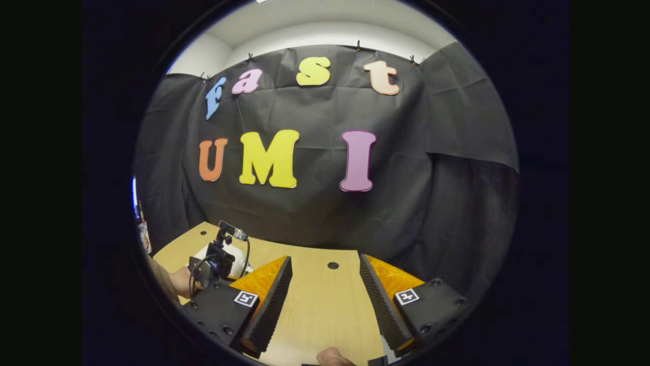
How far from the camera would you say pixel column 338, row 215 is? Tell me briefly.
Around 76.4 cm.

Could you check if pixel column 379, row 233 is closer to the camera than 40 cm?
No

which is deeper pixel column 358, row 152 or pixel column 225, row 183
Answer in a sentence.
That would be pixel column 225, row 183.

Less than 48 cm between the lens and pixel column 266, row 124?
No

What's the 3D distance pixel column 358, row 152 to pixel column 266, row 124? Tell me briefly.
Close to 49.0 cm.

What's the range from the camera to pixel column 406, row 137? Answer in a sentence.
It's roughly 72.1 cm from the lens.

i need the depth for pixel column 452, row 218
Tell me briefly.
Looks like 61.4 cm.

